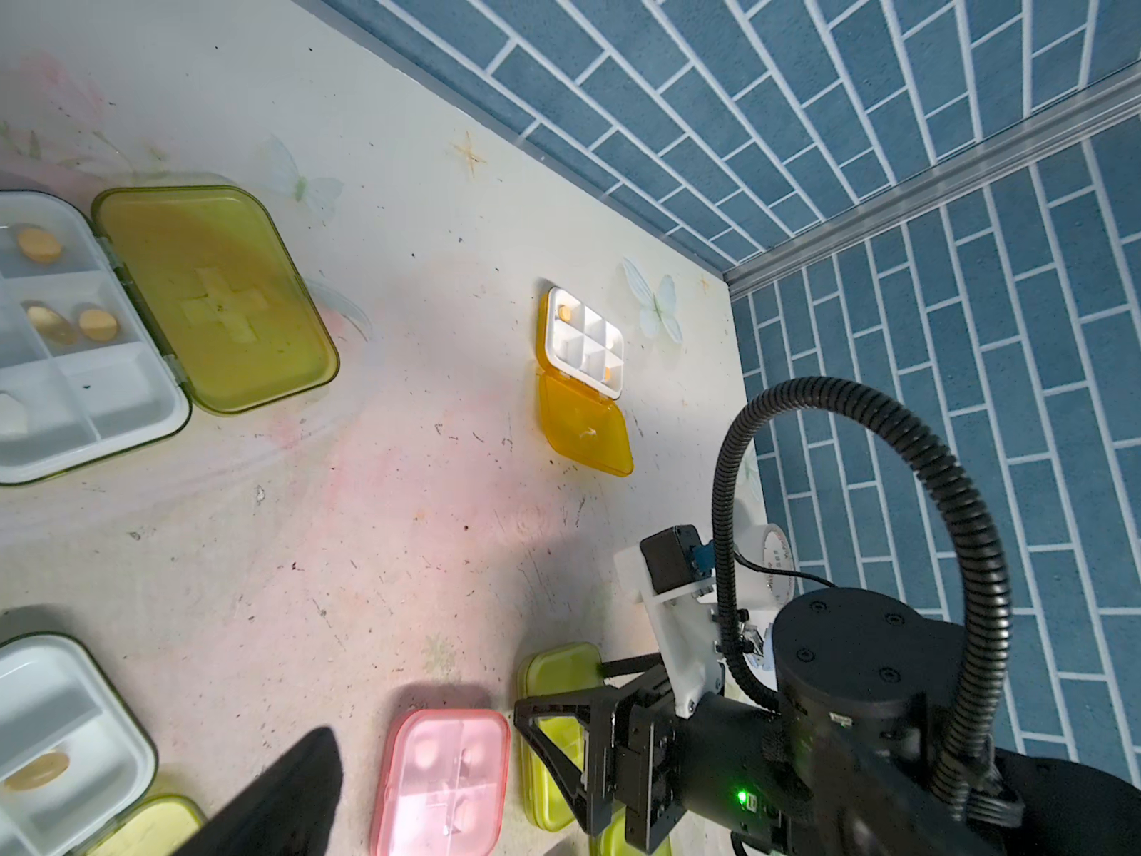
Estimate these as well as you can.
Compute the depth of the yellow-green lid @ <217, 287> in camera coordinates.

Approx. 23.1 cm

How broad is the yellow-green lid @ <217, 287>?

Approx. 7.2 cm

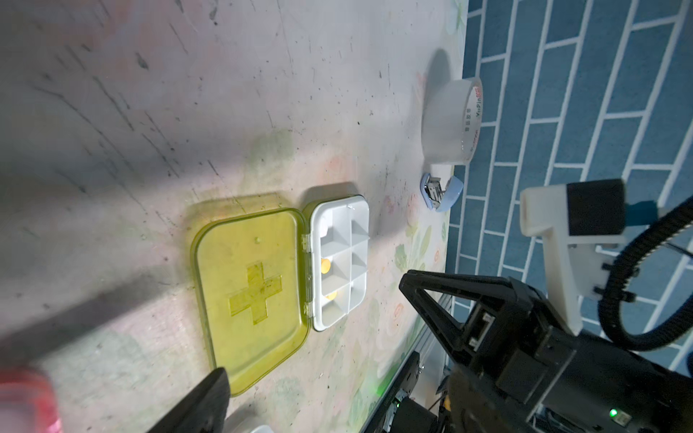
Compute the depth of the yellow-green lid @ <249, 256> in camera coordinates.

Approx. 14.4 cm

